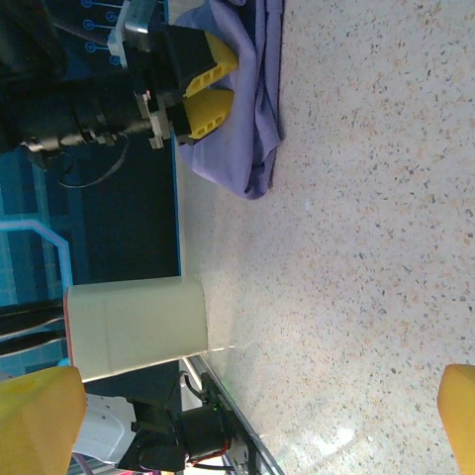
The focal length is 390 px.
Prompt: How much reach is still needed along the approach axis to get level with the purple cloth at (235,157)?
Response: 30.7 cm

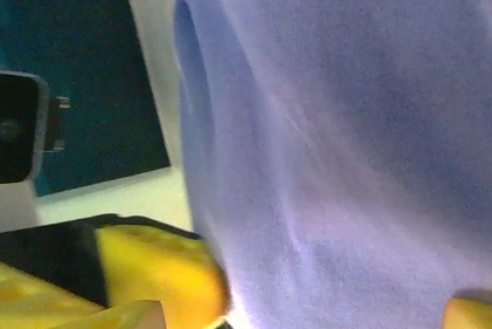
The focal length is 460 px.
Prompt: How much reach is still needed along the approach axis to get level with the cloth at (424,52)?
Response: 2.1 cm

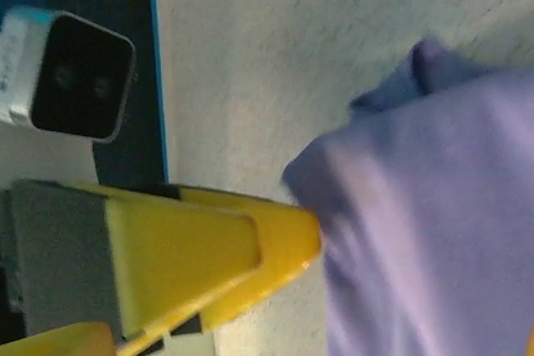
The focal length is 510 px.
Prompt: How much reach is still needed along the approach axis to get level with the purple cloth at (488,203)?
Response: 7.1 cm

